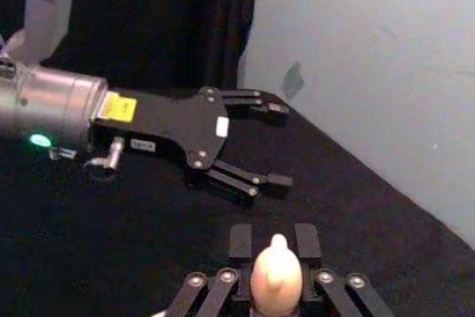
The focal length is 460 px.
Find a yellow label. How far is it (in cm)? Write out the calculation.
Position in the image: (119, 108)
Edge pixels: (104, 104), (134, 111)
Apparent span = sqrt((134 - 104)^2 + (111 - 104)^2) = 31 px
Actual span ≈ 2.3 cm
Depth = focal length * actual span / apparent span = 460 * 2.3 / 31 = 34.1 cm
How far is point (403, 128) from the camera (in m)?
0.572
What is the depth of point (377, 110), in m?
0.614
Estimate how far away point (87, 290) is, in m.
0.344
